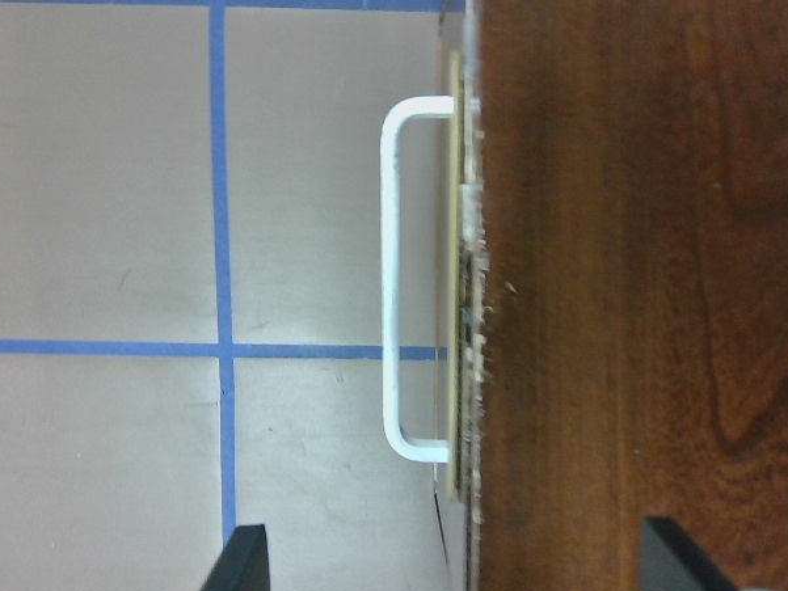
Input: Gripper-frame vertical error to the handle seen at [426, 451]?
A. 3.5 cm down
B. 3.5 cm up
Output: A. 3.5 cm down
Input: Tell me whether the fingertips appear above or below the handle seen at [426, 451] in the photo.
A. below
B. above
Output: A. below
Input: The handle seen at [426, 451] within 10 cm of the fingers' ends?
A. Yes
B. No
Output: B. No
